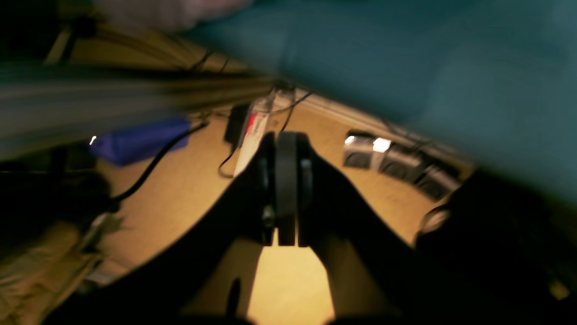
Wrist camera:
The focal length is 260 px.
farther item, the surface at (405,200) vs the surface at (488,54) - the surface at (405,200)
depth of the surface at (418,228) - 91.2cm
farthest of the surface at (410,212) and the surface at (498,84) - the surface at (410,212)
far object the surface at (194,167) vs the surface at (341,143) - the surface at (194,167)
